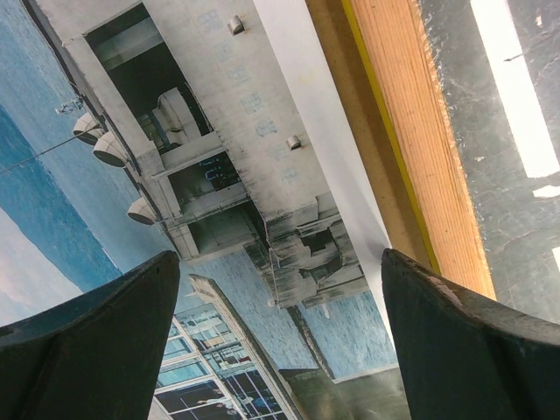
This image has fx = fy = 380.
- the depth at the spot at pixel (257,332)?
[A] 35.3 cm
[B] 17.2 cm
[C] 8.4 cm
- B
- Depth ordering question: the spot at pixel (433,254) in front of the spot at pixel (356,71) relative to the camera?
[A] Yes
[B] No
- B
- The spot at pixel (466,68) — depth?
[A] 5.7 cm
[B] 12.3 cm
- B
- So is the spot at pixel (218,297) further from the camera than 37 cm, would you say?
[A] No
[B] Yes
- A
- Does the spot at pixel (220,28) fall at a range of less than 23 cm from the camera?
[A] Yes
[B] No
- A
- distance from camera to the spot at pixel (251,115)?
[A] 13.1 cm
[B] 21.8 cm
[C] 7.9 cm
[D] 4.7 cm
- A
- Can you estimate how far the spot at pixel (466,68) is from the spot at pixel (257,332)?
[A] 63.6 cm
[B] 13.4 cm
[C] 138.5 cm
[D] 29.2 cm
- B
